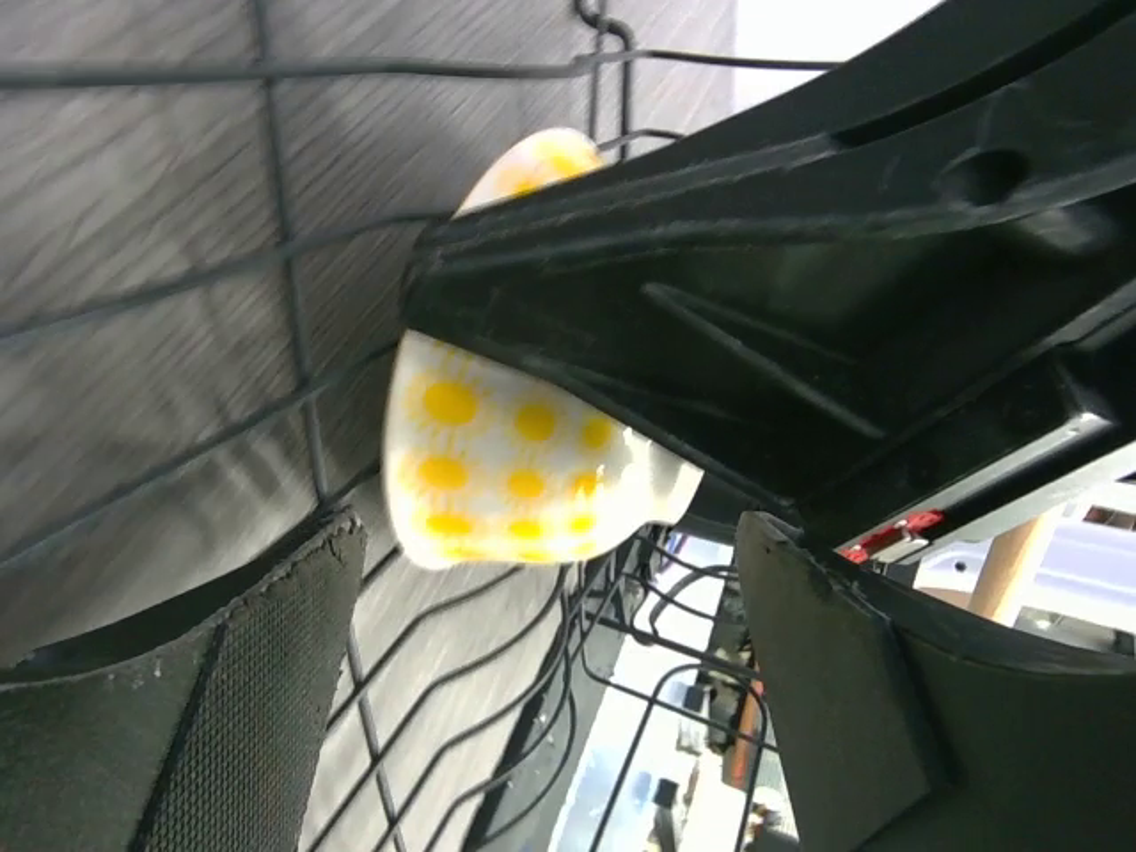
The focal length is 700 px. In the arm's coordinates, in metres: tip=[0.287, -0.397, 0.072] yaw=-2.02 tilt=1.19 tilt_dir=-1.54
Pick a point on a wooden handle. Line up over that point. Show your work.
Wooden handle: at (1016, 549)
Spot straight below the gripper: (554, 515)
Error right in the image ≈ 0.242 m
Error up in the image ≈ -0.120 m
Image right, in the arm's axes = (cos(yaw), sin(yaw)) = (cos(-2.02), sin(-2.02)) = (-0.434, -0.901)
Image up, in the arm's axes = (-sin(yaw), cos(yaw)) = (0.901, -0.434)
Move = error right × image right + error up × image up = 0.242 × (-0.434, -0.901) + (-0.120) × (0.901, -0.434) = (-0.213, -0.166) m
Target = tip + move = (0.287, -0.397) + (-0.213, -0.166) = (0.074, -0.563) m
Length of the move = √((-0.213)² + (-0.166)²) = 0.270 m
Already lined up (within 0.02 m)? 0.270 ≥ 0.02, so no
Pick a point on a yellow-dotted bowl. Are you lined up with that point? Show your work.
Yellow-dotted bowl: at (506, 469)
Spot straight below the gripper: (554, 515)
Error right in the image ≈ -0.004 m
Error up in the image ≈ 0.011 m
Image right, in the arm's axes = (cos(yaw), sin(yaw)) = (cos(-2.02), sin(-2.02)) = (-0.434, -0.901)
Image up, in the arm's axes = (-sin(yaw), cos(yaw)) = (0.901, -0.434)
Move = error right × image right + error up × image up = -0.004 × (-0.434, -0.901) + 0.011 × (0.901, -0.434) = (0.012, -0.001) m
Target = tip + move = (0.287, -0.397) + (0.012, -0.001) = (0.299, -0.398) m
Length of the move = √(0.012² + (-0.001)²) = 0.012 m
Lined up (within 0.02 m)? 0.012 < 0.02, so yes
